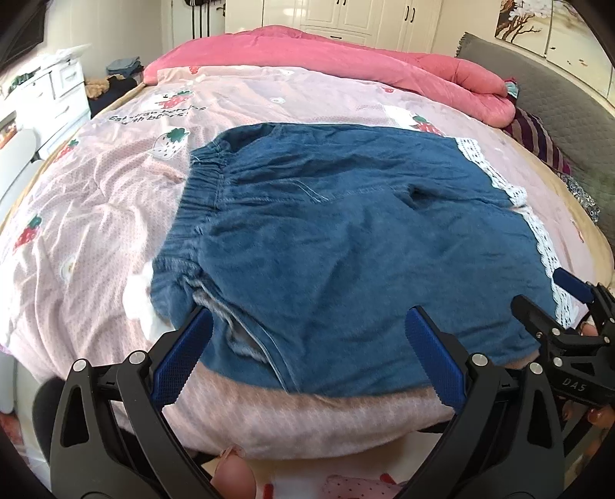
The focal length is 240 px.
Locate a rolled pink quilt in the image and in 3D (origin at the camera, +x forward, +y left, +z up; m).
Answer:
(346, 61), at (0.560, -0.124, 0.570)

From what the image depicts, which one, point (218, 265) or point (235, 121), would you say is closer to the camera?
point (218, 265)

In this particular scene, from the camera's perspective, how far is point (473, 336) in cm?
15.3

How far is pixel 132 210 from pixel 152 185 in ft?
0.158

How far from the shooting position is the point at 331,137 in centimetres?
31.1

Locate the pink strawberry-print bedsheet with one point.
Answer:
[96,199]

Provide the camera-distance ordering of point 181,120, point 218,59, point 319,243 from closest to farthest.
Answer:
point 319,243 → point 181,120 → point 218,59

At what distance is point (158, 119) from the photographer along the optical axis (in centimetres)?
34.3

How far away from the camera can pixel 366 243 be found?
7.58 inches

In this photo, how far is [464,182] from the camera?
29.9 centimetres

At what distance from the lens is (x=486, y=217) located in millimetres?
239

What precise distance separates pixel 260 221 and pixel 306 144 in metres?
0.158

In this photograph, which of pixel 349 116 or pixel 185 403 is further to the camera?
pixel 349 116

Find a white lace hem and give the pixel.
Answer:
[539,230]

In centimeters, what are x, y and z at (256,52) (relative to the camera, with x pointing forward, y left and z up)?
(54.9, 15.4, 60.7)

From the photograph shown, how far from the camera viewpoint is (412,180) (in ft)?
0.792

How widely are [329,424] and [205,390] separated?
89 millimetres

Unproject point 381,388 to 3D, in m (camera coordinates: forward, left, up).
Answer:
(0.131, -0.050, -0.094)

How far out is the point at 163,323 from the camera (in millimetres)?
145

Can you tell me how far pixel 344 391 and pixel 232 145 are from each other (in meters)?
0.277
